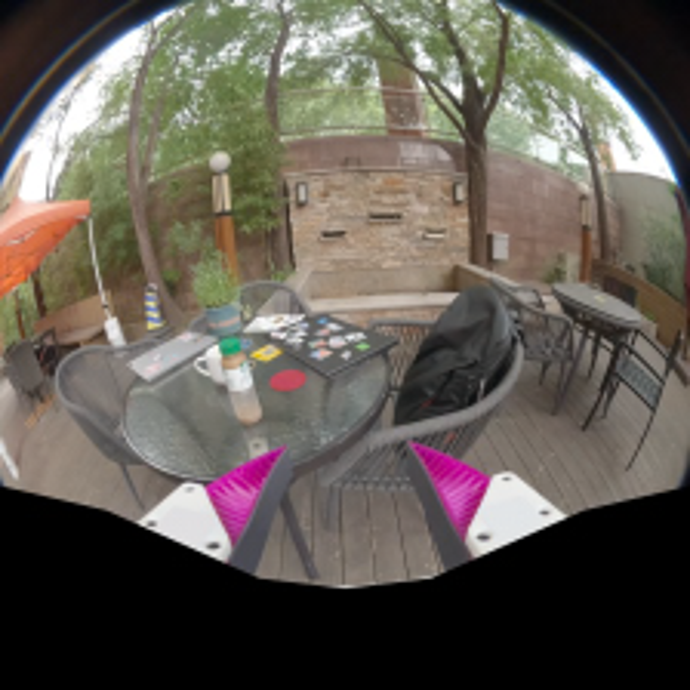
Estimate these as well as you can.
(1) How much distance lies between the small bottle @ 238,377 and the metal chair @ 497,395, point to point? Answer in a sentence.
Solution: In the real scene, the small bottle @ 238,377 and the metal chair @ 497,395 are separated by 0.51 m, point to point.
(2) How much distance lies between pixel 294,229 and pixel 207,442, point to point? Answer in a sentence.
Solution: In the real scene, pixel 294,229 and pixel 207,442 are separated by 3.34 m, point to point.
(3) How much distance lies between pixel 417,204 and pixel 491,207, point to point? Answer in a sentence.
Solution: In the real scene, pixel 417,204 and pixel 491,207 are separated by 1.29 m, point to point.
